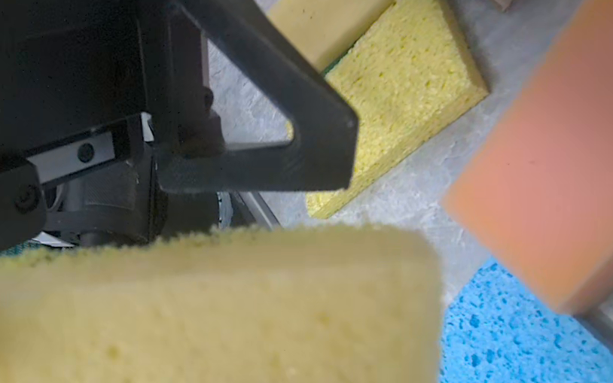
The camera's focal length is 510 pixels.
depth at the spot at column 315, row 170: 11.0 cm
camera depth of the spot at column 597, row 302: 22.2 cm
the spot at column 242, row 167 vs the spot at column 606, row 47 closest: the spot at column 242, row 167
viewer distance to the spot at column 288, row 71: 10.6 cm
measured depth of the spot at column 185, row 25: 13.5 cm
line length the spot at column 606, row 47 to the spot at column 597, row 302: 9.1 cm
